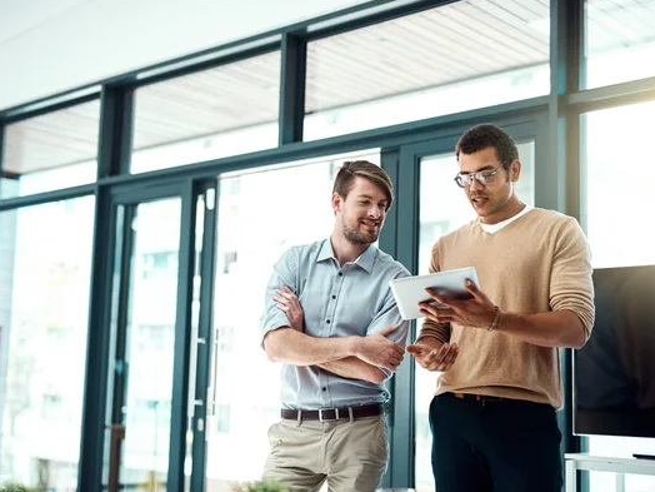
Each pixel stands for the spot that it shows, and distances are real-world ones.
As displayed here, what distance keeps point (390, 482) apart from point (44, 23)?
3390mm

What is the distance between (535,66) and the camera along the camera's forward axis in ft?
11.3

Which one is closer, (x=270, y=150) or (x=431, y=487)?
(x=431, y=487)

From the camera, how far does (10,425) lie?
5.60 metres

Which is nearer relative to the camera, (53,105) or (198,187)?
(198,187)

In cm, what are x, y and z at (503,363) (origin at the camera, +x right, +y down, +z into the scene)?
(42, 28, 225)

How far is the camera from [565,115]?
3.30 metres

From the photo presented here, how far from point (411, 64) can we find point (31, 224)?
109 inches

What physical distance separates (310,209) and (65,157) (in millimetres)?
1762

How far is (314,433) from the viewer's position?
268 centimetres

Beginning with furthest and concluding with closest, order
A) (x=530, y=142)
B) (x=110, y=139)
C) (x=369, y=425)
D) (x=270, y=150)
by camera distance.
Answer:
(x=110, y=139)
(x=270, y=150)
(x=530, y=142)
(x=369, y=425)

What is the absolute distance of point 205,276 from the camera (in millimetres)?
4574

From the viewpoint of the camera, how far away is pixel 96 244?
507 centimetres

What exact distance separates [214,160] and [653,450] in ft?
8.01

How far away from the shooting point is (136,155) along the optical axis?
507 cm

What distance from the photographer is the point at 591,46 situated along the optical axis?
10.9 ft

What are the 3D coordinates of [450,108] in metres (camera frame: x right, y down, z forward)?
(0.48, -0.54, 3.68)

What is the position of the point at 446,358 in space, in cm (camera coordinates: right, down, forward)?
(29, 27, 228)

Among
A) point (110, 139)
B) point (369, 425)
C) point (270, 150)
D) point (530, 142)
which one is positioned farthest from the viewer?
point (110, 139)

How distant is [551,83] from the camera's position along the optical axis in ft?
10.8

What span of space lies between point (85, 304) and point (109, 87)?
1196 mm

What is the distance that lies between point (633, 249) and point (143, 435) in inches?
108
